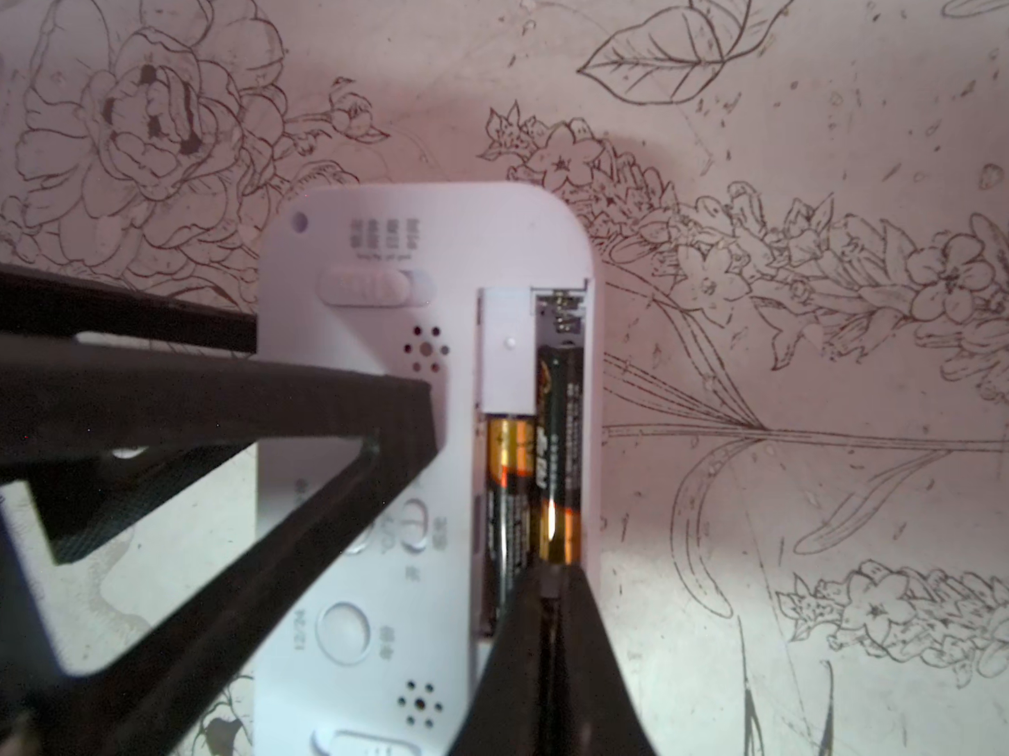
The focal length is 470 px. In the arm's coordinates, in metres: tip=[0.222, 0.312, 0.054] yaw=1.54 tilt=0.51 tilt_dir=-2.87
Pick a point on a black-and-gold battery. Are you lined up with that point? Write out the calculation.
Black-and-gold battery: at (561, 455)
Spot straight below the gripper: (551, 598)
Error right in the image ≈ 0.002 m
Error up in the image ≈ 0.026 m
Image right, in the arm's axes = (cos(yaw), sin(yaw)) = (cos(1.54), sin(1.54)) = (0.031, 1.000)
Image up, in the arm's axes = (-sin(yaw), cos(yaw)) = (-1.000, 0.031)
Move = error right × image right + error up × image up = 0.002 × (0.031, 1.000) + 0.026 × (-1.000, 0.031) = (-0.026, 0.003) m
Target = tip + move = (0.222, 0.312) + (-0.026, 0.003) = (0.196, 0.315) m
Length of the move = √((-0.026)² + 0.003²) = 0.026 m
Lined up (within 0.02 m)? 0.026 ≥ 0.02, so no
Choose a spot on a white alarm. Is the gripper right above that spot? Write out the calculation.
White alarm: at (449, 247)
Spot straight below the gripper: (551, 598)
Error right in the image ≈ -0.021 m
Error up in the image ≈ 0.066 m
Image right, in the arm's axes = (cos(yaw), sin(yaw)) = (cos(1.54), sin(1.54)) = (0.031, 1.000)
Image up, in the arm's axes = (-sin(yaw), cos(yaw)) = (-1.000, 0.031)
Move = error right × image right + error up × image up = -0.021 × (0.031, 1.000) + 0.066 × (-1.000, 0.031) = (-0.067, -0.019) m
Target = tip + move = (0.222, 0.312) + (-0.067, -0.019) = (0.155, 0.293) m
Length of the move = √((-0.067)² + (-0.019)²) = 0.070 m
Lined up (within 0.02 m)? 0.070 ≥ 0.02, so no
